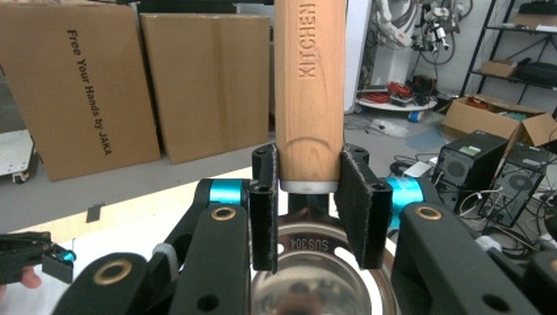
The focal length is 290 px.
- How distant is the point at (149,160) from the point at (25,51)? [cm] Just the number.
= 82.8
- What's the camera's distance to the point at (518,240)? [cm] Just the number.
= 133.5
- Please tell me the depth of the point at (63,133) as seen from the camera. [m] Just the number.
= 1.573
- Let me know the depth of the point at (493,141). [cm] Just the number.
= 149.3
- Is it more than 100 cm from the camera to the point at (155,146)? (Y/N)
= Y
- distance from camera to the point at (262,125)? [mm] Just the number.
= 2132
